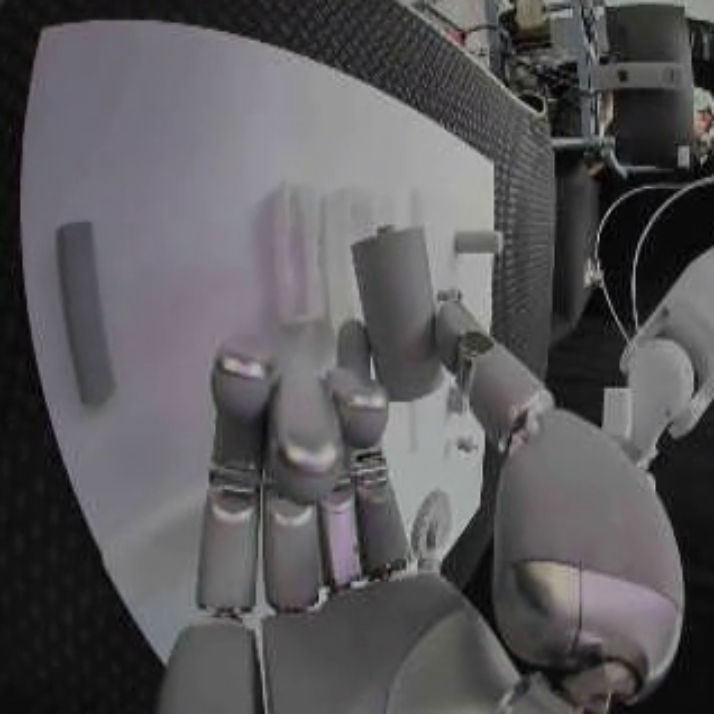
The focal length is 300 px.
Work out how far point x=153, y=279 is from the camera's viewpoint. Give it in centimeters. Point x=153, y=279 appears at a camera distance of 11.3 cm.
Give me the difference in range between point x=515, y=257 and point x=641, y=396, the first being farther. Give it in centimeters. The depth gap between point x=641, y=396 and the farther point x=515, y=257 is 14.8 cm.
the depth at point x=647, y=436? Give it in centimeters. The camera is separated from point x=647, y=436 by 21.4 cm.
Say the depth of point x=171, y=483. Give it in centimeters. Point x=171, y=483 is at a depth of 12.3 cm.
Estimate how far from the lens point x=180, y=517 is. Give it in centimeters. In camera coordinates, point x=180, y=517 has a depth of 12.5 cm.
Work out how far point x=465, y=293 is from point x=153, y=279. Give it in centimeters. A string stretched from point x=465, y=293 to point x=153, y=279 would measure 25.3 cm.
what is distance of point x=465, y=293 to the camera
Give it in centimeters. In camera coordinates, point x=465, y=293 has a depth of 27.9 cm.
